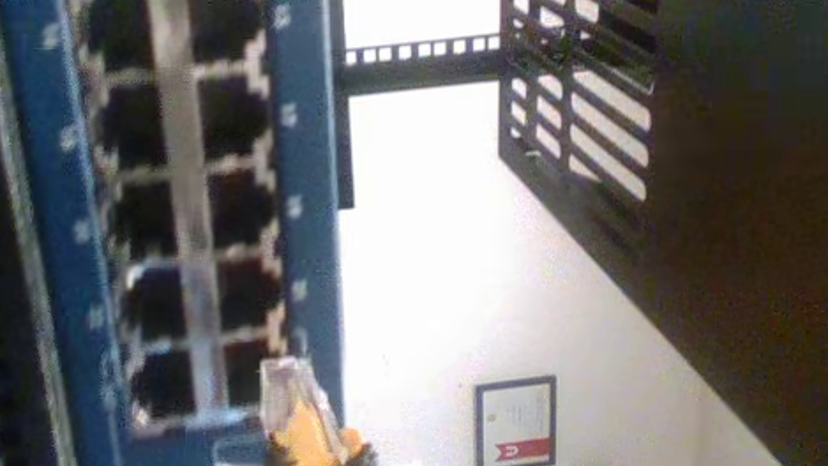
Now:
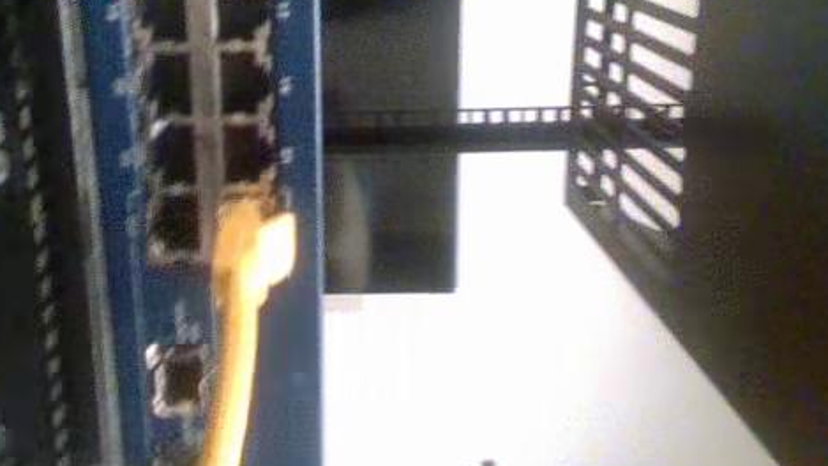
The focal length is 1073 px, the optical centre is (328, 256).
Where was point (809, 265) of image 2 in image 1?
[824, 264]
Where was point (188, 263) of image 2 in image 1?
[181, 430]
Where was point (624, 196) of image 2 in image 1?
[573, 159]
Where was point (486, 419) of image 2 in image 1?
[390, 327]
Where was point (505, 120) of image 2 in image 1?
[416, 55]
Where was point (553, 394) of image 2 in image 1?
[453, 296]
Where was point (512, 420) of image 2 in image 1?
[416, 326]
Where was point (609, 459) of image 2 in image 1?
[511, 353]
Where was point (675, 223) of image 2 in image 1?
[639, 196]
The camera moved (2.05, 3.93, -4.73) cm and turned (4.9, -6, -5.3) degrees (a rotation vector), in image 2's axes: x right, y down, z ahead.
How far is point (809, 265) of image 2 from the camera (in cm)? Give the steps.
Match in image 1: (824, 264)
Lens distortion: small
With the camera's turn undone = (824, 264) rotated by (-4.9, 6, 5.3) degrees = (964, 413)
Disparity in x = 964 − 809 = 155 px
Pixels from centre = 964 − 328 = 636 px
Depth = (focal length × move right − pixels from centre × move ahead) ÷ disparity = (1073 × 2.05 − 636 × (-4.73)) ÷ 155 = (2199.65 − (-3008.28)) ÷ 155 = 5207.93 ÷ 155 = 33.6 cm
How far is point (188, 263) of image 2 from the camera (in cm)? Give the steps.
Match in image 1: (181, 430)
Lens distortion: small
With the camera's turn undone = (181, 430) rotated by (-4.9, 6, 5.3) degrees = (273, 514)
Disparity in y = 514 − 263 = 251 px
Pixels from centre = 514 − 256 = 258 px
Depth = (focal length × move down − pixels from centre × move ahead) ÷ disparity = (1073 × 3.93 − 258 × (-4.73)) ÷ 251 = (4216.89 − (-1220.34)) ÷ 251 = 5437.23 ÷ 251 = 21.7 cm
